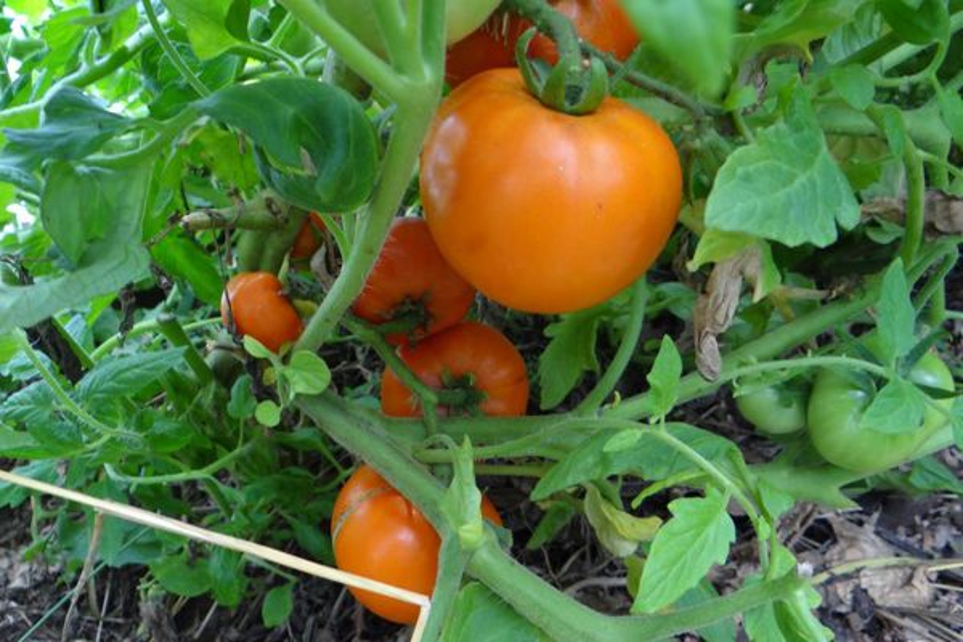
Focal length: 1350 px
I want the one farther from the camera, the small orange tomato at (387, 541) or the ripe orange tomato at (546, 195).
small orange tomato
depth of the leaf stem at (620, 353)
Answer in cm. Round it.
51
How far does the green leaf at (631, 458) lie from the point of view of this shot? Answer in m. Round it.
0.46
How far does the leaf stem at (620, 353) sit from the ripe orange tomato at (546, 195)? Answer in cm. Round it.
11
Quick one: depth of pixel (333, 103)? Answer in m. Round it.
0.41
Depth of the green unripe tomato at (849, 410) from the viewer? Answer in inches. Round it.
20
